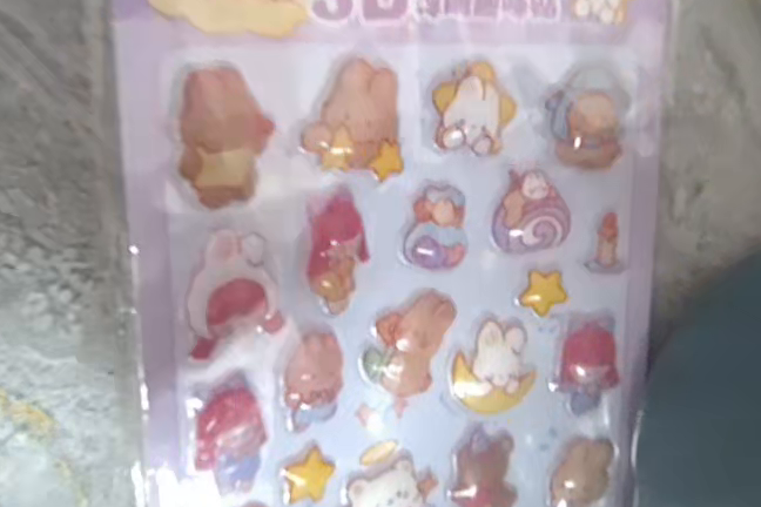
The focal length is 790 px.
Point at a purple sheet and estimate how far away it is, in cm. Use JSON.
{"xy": [390, 271], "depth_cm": 14.1}
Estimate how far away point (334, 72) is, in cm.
13.2
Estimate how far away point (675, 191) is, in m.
0.152
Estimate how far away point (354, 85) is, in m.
0.133
